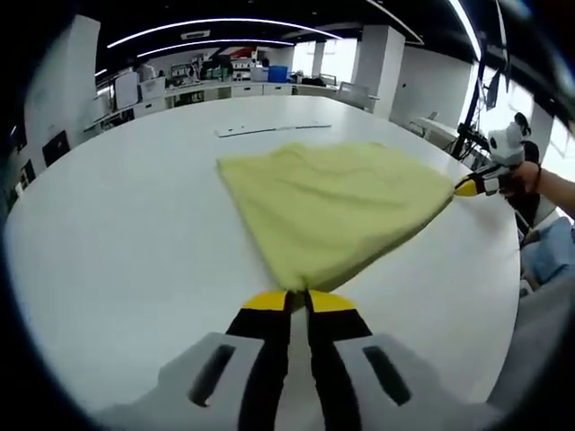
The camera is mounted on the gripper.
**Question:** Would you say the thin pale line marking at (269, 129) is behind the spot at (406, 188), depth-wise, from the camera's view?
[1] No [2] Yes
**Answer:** 2

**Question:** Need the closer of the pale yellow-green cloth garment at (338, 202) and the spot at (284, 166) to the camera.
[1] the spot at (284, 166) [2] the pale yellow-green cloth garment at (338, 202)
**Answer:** 2

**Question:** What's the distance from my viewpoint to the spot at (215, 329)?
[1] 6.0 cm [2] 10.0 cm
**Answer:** 2

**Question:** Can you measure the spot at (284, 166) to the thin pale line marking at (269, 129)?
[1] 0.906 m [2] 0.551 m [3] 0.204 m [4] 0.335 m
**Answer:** 3

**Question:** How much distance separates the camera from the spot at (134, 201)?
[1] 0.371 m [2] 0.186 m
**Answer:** 2

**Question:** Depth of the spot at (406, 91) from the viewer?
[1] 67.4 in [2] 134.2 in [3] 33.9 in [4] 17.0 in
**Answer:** 2

